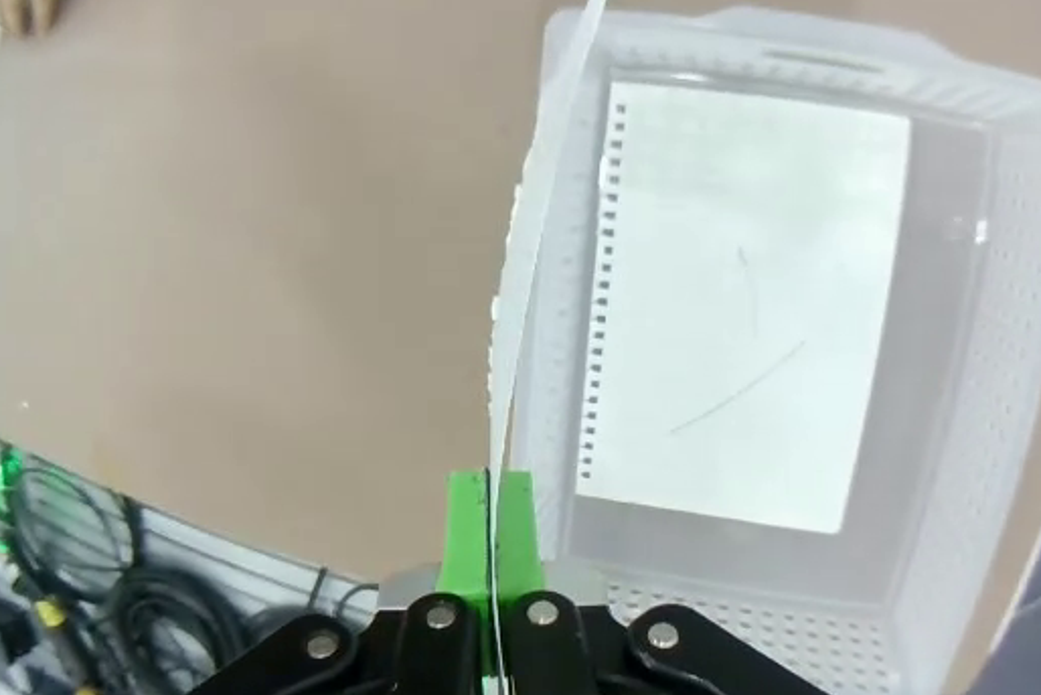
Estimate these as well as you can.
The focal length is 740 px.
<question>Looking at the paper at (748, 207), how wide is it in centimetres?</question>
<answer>14.0 centimeters</answer>
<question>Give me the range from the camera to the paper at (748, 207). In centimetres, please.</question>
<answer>32.7 centimeters</answer>
